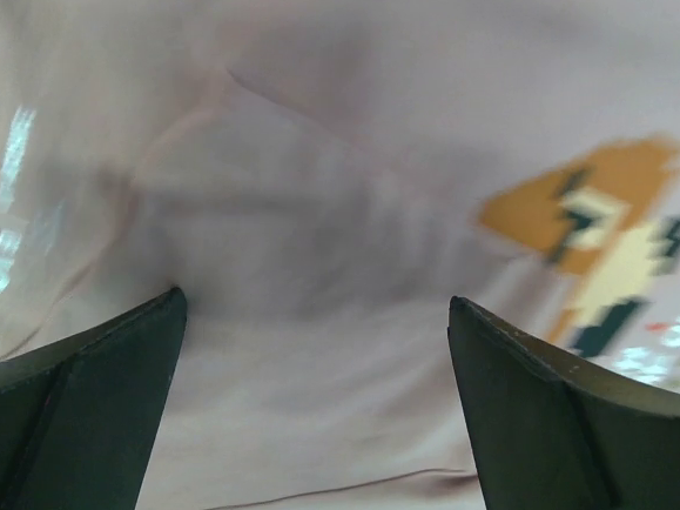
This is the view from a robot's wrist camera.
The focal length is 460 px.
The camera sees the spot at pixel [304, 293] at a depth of 16.5 cm.
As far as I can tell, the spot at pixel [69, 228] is 13.2 cm from the camera.
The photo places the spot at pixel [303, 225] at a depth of 15.2 cm.
